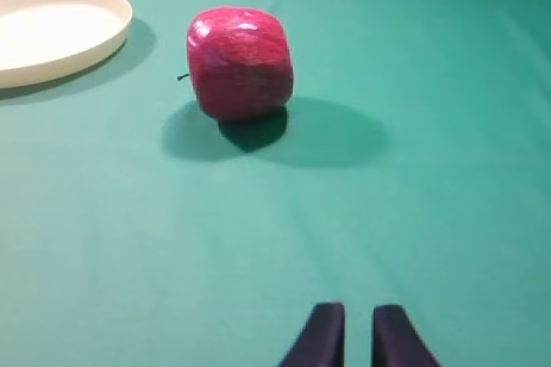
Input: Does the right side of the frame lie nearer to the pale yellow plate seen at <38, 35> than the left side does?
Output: no
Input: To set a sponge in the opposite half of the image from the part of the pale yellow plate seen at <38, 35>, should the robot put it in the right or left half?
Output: right
